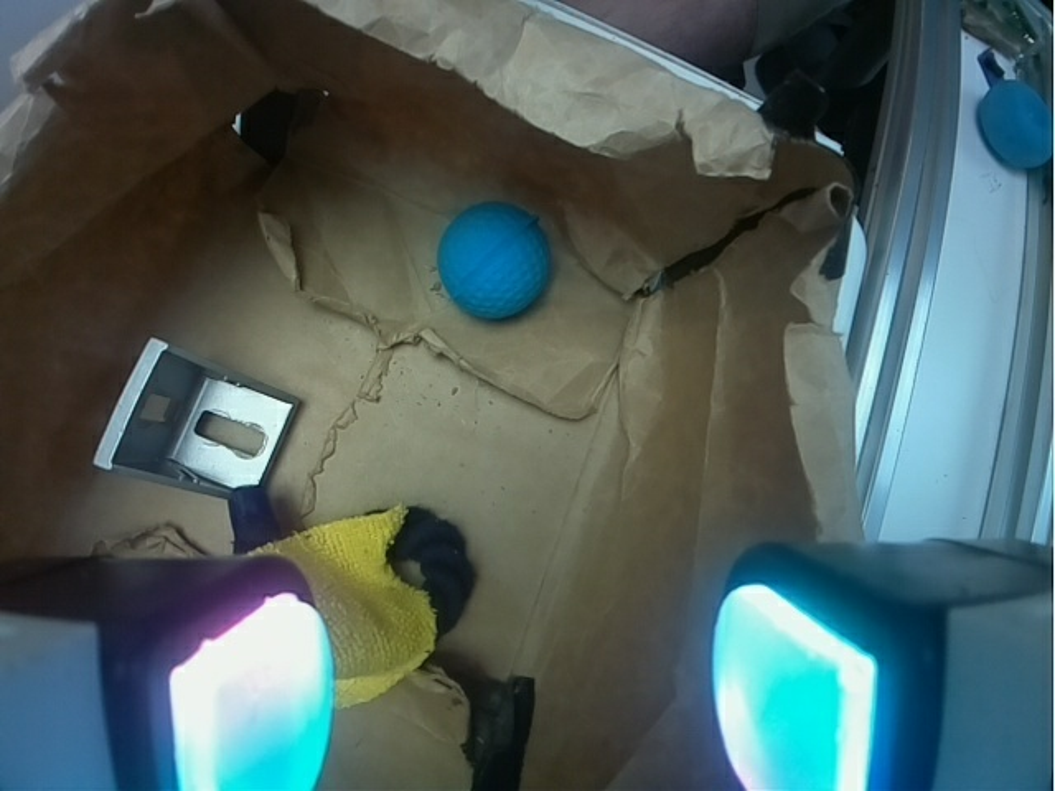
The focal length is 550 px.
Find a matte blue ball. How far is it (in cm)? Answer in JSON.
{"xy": [492, 248], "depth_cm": 18.7}
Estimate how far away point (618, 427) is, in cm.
21.2
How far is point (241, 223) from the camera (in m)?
0.20
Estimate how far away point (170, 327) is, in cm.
19.5
